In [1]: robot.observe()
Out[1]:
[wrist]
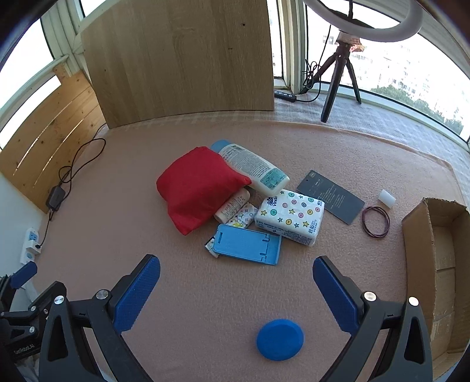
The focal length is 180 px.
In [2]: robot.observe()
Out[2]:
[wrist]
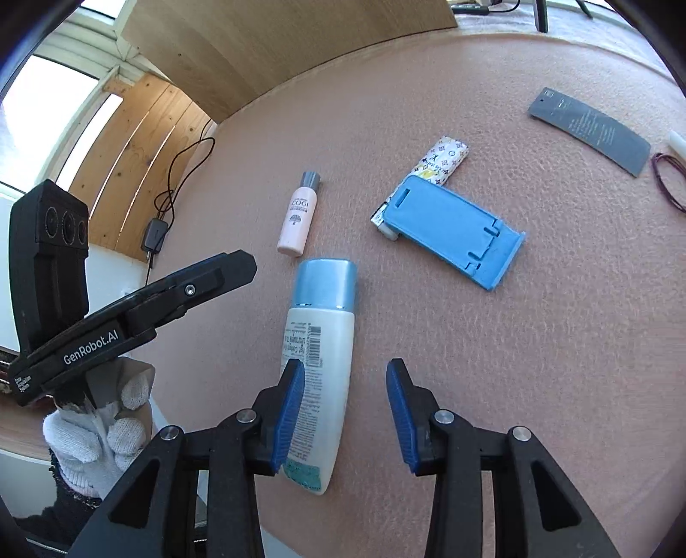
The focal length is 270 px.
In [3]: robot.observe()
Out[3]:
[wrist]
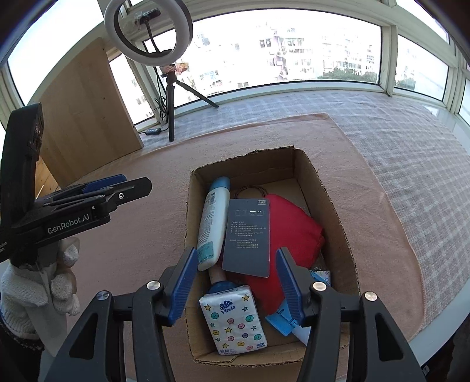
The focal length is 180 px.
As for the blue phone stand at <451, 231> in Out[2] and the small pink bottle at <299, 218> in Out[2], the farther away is the small pink bottle.
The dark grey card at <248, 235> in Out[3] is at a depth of 19.9 cm.
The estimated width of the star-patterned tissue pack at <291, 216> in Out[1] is 7.3 cm.
